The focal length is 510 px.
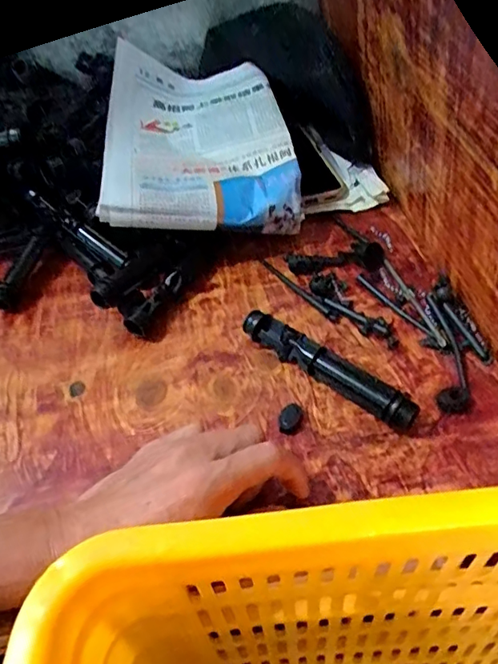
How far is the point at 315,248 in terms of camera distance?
1.542ft

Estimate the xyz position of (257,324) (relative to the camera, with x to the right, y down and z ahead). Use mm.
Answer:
(7, -6, 403)

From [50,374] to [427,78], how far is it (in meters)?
0.36

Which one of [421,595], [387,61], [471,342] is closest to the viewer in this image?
[421,595]

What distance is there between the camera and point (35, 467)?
0.36 meters

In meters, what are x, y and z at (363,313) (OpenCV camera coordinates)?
(0.093, -0.015, 0.417)

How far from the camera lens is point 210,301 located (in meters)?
0.45

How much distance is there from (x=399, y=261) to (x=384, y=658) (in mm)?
323

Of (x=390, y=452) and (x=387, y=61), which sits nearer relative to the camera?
(x=390, y=452)

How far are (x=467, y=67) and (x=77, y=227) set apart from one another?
340 millimetres

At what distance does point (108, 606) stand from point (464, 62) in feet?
1.18

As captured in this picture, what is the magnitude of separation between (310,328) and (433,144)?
0.547 ft

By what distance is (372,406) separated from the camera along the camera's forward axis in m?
0.36

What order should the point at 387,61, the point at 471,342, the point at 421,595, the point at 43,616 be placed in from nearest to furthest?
the point at 43,616
the point at 421,595
the point at 471,342
the point at 387,61

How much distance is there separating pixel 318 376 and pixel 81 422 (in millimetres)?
179

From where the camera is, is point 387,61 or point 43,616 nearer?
point 43,616

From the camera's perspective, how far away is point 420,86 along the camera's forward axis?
37.9cm

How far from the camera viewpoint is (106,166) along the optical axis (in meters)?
0.47

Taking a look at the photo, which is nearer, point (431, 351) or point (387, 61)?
point (431, 351)

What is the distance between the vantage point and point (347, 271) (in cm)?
45.1

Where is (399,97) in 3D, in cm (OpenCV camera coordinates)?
(12.6, -19.7, 43.1)

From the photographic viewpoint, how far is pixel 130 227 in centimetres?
43.9

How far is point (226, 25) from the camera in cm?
57.4
